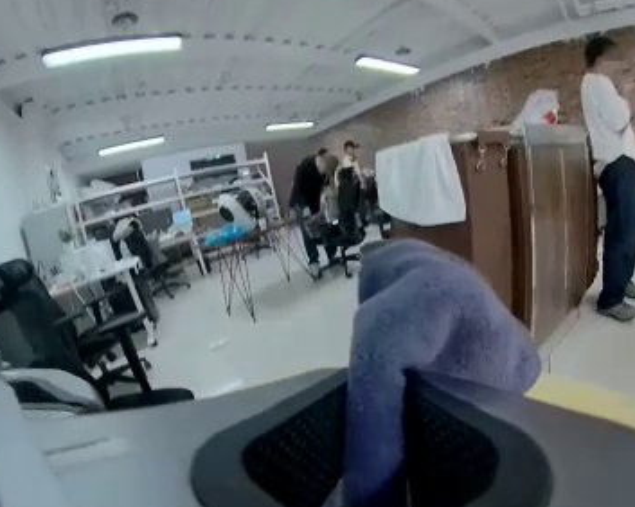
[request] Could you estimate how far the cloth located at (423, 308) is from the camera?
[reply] It's 0.09 metres away.
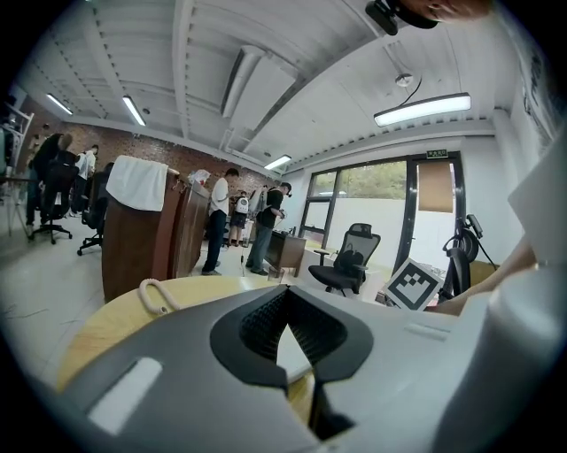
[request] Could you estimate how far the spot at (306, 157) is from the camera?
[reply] It's 3.45 metres away.
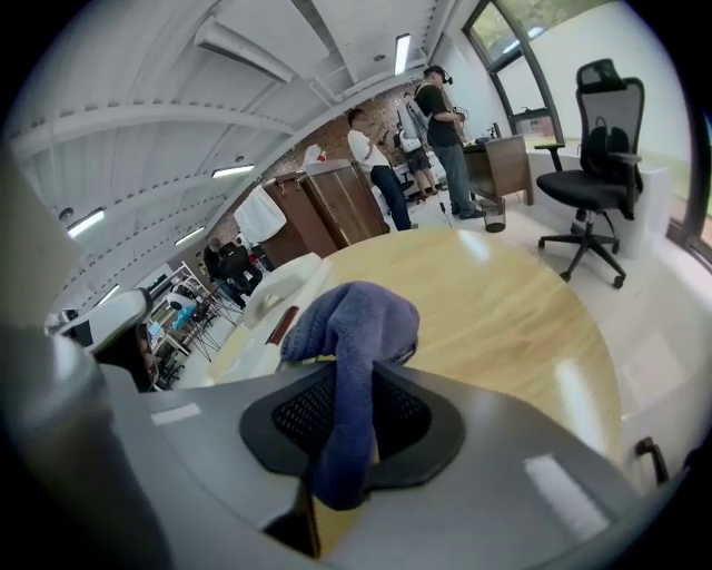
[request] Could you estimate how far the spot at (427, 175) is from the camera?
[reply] It's 2.66 metres away.
